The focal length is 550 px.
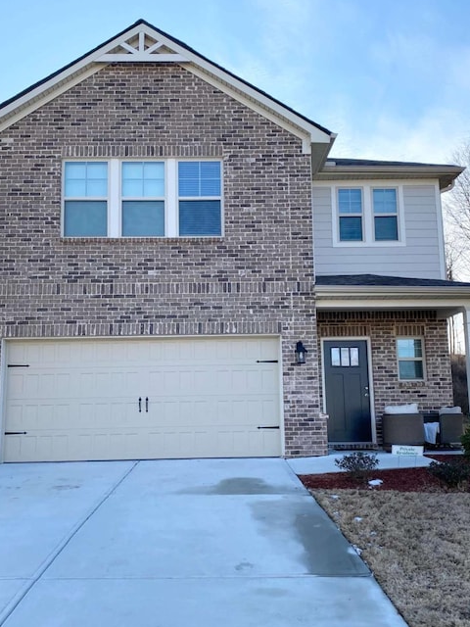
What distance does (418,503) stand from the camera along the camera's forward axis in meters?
6.42

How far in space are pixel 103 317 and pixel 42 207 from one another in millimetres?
2389

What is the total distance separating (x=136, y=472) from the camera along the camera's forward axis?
8.47m

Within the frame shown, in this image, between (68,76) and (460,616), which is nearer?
(460,616)

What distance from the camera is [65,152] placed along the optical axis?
33.6ft

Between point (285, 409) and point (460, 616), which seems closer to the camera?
point (460, 616)

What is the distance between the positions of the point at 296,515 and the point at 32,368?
19.8ft

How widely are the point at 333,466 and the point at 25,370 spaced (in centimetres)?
568

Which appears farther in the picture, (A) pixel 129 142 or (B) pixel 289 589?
(A) pixel 129 142

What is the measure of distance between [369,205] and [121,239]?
5594 millimetres

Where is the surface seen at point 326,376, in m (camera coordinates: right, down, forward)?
(1.92, 1.33, 11.48)

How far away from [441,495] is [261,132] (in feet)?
23.5

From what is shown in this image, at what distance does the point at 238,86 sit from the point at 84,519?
27.1 feet

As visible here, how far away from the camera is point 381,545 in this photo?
491cm

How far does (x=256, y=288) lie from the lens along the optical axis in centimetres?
1003

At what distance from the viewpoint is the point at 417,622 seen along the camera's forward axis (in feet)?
11.1

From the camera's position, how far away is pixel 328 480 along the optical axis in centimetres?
774

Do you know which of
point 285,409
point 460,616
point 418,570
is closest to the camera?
point 460,616

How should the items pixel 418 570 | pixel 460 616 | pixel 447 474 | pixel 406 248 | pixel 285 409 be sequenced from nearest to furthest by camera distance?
pixel 460 616 → pixel 418 570 → pixel 447 474 → pixel 285 409 → pixel 406 248

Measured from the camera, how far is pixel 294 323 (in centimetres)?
998

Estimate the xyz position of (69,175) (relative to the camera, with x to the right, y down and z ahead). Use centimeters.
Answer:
(-314, -259, 1032)

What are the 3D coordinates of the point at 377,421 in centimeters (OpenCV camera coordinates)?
(297, 226, 1136)

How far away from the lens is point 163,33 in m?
10.6
